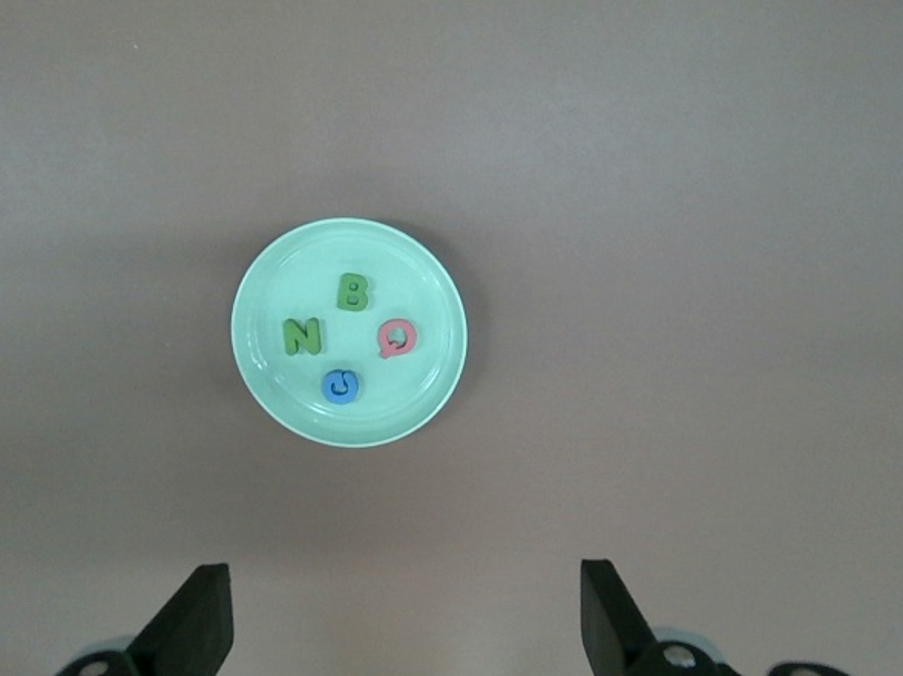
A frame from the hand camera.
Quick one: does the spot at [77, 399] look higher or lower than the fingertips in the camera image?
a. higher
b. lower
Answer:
a
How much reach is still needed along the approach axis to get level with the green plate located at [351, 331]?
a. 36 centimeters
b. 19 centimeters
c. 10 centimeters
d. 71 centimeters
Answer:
a
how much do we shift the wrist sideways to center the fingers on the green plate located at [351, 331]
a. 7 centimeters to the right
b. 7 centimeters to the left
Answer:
b
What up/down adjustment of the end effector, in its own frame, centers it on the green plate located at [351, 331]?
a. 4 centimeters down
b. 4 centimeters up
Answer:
b
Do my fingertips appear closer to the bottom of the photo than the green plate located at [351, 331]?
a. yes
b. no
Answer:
a
